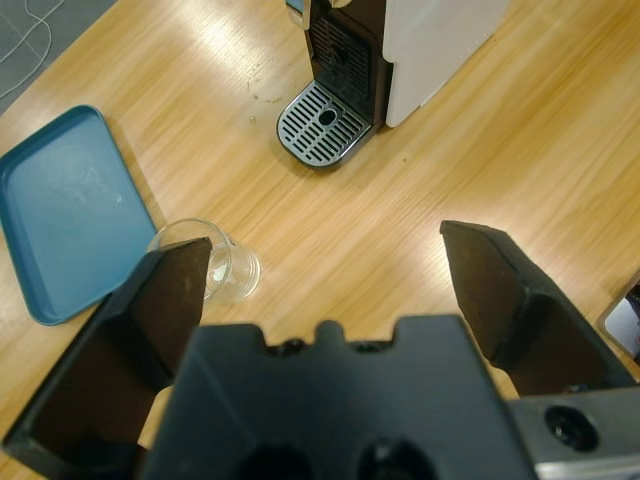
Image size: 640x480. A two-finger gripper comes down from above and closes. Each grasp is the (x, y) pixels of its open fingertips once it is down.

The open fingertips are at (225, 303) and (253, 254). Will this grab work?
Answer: No

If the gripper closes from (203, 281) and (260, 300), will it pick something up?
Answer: Yes

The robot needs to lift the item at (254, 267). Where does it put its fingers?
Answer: [[223, 311], [246, 225]]

